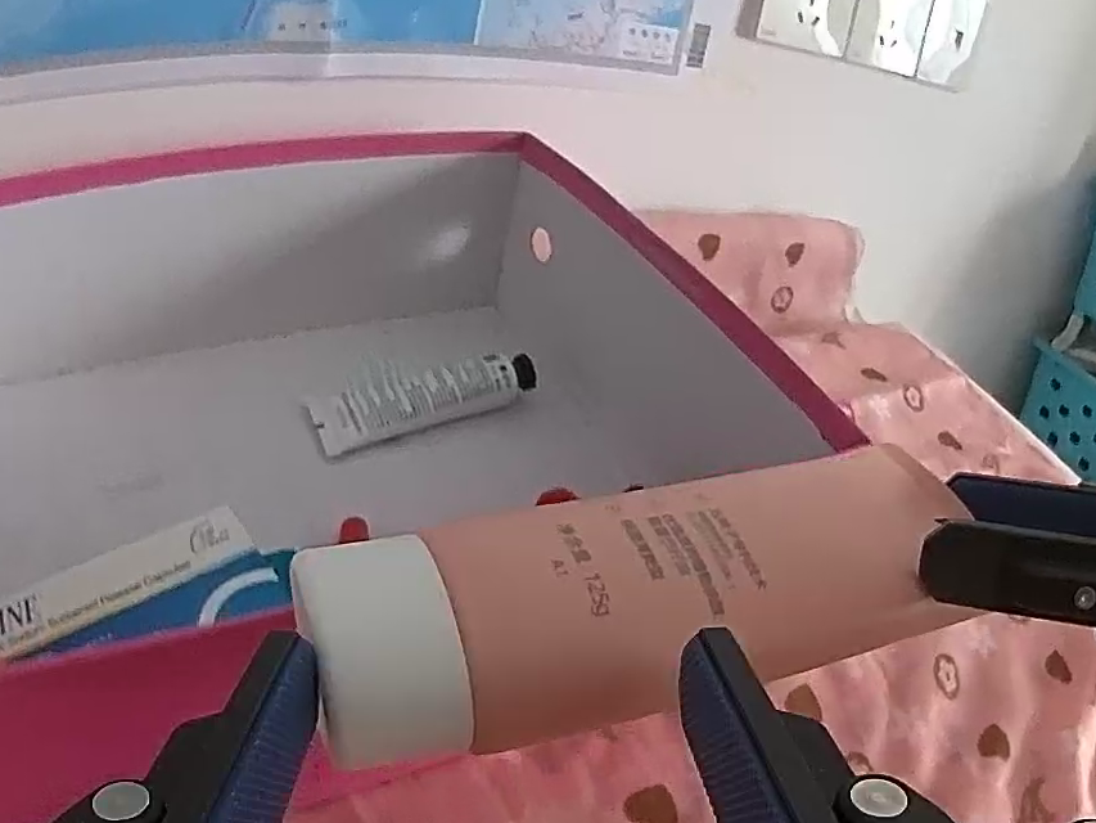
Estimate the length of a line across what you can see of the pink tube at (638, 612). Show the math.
True span ~ 4.0 cm
Opposite edges: (616, 494), (658, 714)
Span in pixels = sqrt((658 - 616)**2 + (714 - 494)**2) = 224 px
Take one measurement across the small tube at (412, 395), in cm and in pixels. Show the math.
True span ~ 10.5 cm
Opposite edges: (312, 426), (531, 359)
Span in pixels = sqrt((531 - 312)**2 + (426 - 359)**2) = 229 px
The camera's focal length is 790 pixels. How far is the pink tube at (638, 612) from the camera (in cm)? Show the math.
Distance from the camera = focal length * true span / span in pixels = 790 * 4.0 / 224 = 14.1 cm
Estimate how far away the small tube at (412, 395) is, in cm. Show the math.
Distance from the camera = focal length * true span / span in pixels = 790 * 10.5 / 229 = 36.2 cm
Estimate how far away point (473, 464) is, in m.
0.34
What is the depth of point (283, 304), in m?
0.38
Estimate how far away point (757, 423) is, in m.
0.28
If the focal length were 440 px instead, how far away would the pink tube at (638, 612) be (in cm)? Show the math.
Distance from the camera = focal length * true span / span in pixels = 440 * 4.0 / 224 = 7.9 cm
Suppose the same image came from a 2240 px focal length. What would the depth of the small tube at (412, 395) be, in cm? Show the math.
Distance from the camera = focal length * true span / span in pixels = 2240 * 10.5 / 229 = 102.7 cm
